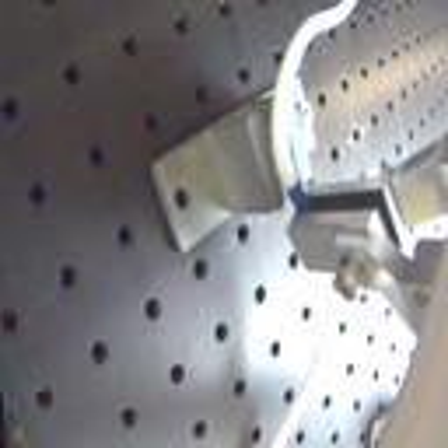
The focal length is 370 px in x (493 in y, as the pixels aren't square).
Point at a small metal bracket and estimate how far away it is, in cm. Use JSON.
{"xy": [218, 173], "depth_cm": 15.6}
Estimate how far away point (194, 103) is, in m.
0.15
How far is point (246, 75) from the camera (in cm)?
17.0
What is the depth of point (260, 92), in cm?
17.3
